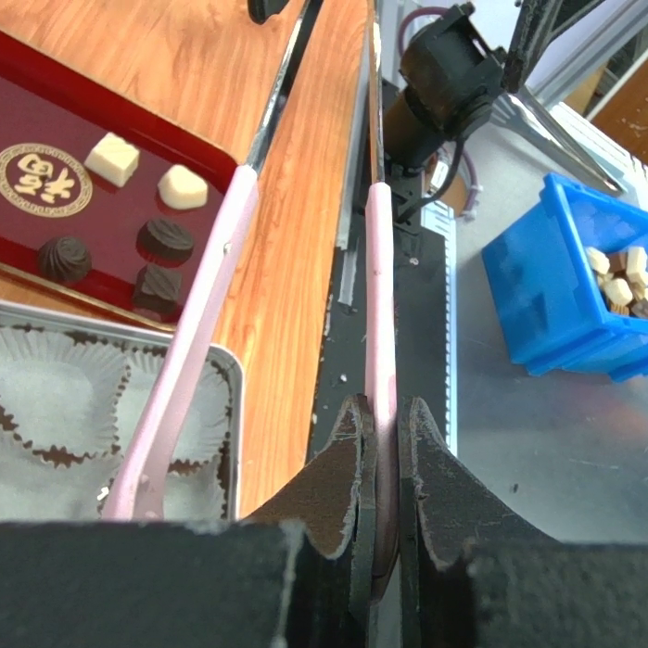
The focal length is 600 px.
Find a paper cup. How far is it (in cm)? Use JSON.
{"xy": [53, 374], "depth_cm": 31.1}
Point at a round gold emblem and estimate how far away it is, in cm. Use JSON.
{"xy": [40, 177], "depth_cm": 37.7}
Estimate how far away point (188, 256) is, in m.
0.41
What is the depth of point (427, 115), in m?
0.54
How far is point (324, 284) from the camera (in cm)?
48.5
